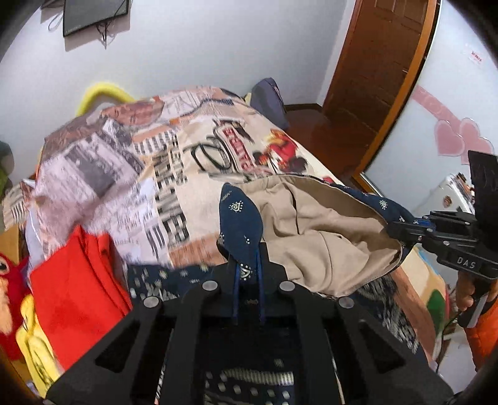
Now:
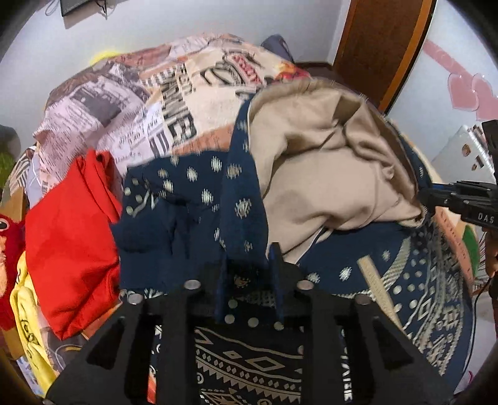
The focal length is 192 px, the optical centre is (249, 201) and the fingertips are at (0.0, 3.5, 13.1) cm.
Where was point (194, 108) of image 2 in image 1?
[185, 207]
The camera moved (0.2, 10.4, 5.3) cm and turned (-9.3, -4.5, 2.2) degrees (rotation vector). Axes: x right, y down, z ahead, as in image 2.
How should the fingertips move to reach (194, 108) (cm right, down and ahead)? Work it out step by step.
In image 1: (185, 207)
Lens distortion: too large to triangulate
Estimated depth ≈ 25.8 cm
Right of the camera ≈ -8.4 cm
Down from the camera ≈ -14.2 cm
From the fingertips = (right, down, depth) - fingertips = (-8.4, -14.2, 25.8) - (0.0, 3.5, 13.1) = (-8.4, -17.7, 12.7) cm
Would closing now pinch that exact spot? no
